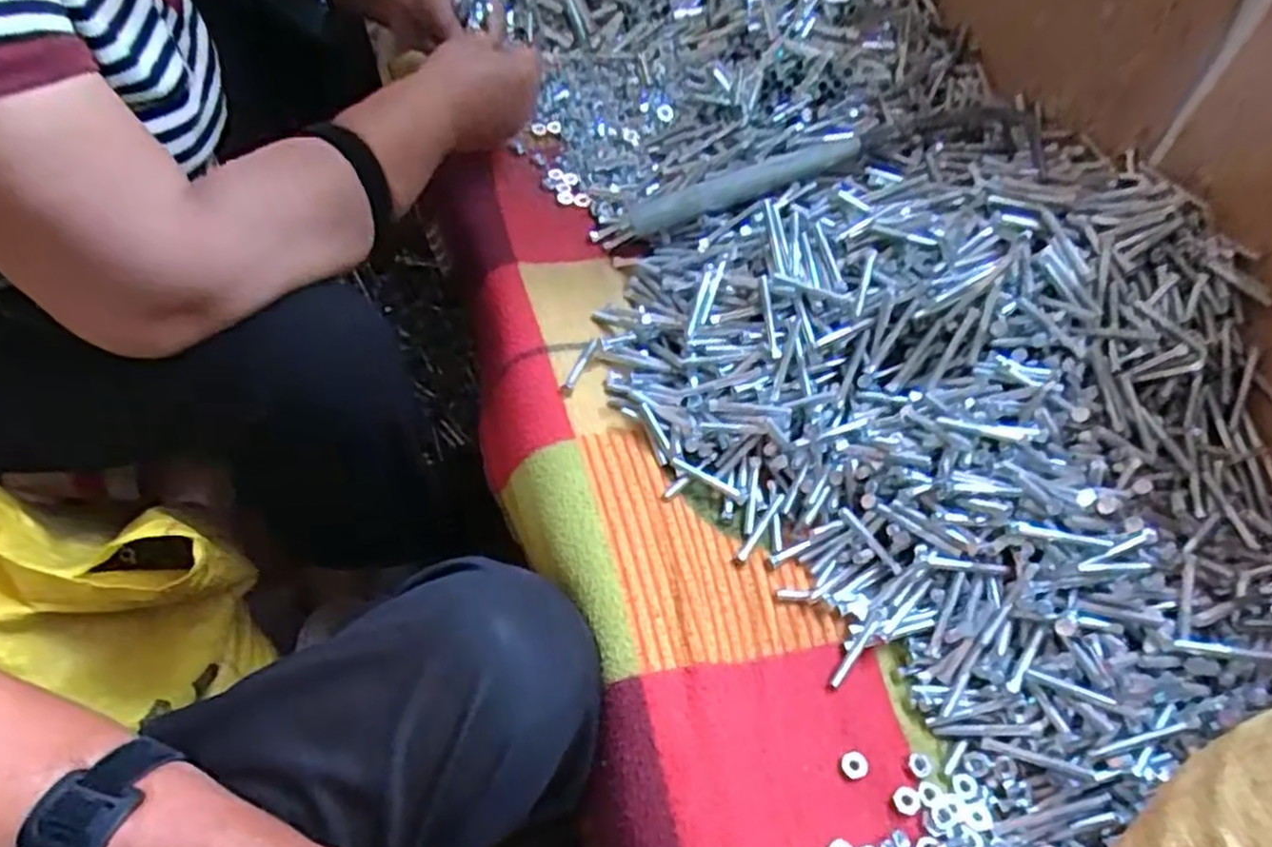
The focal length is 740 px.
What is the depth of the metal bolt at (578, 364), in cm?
54.0
